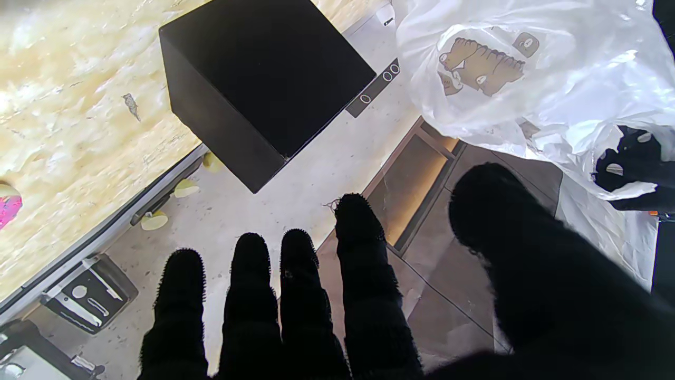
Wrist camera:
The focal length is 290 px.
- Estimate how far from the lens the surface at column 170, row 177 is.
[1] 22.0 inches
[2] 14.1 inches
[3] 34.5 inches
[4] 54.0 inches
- 1
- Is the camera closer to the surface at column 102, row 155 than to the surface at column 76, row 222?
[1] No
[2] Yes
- 2
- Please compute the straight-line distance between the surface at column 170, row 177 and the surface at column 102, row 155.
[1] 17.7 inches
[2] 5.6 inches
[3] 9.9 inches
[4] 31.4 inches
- 3
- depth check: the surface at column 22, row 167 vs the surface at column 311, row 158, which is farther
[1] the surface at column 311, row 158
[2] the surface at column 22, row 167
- 1
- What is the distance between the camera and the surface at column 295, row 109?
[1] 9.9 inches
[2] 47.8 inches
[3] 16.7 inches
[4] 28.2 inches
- 1
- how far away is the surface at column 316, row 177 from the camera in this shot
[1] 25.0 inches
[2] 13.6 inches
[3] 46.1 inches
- 1
